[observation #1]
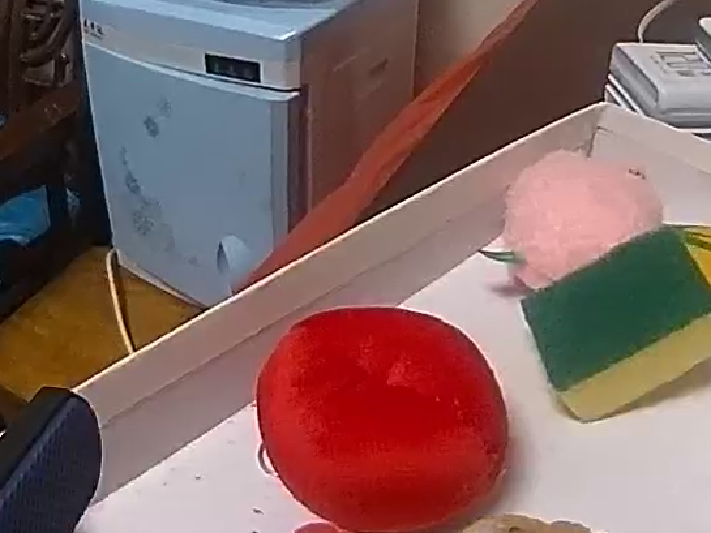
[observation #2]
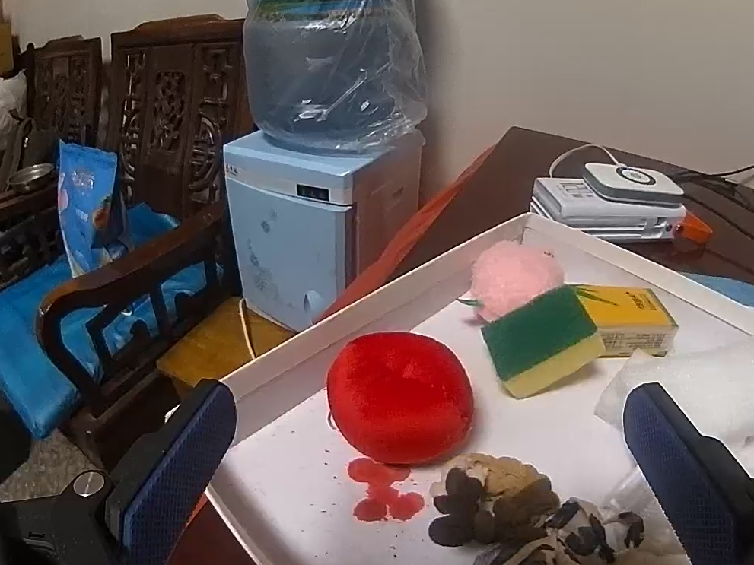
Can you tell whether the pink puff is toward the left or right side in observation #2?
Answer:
Right
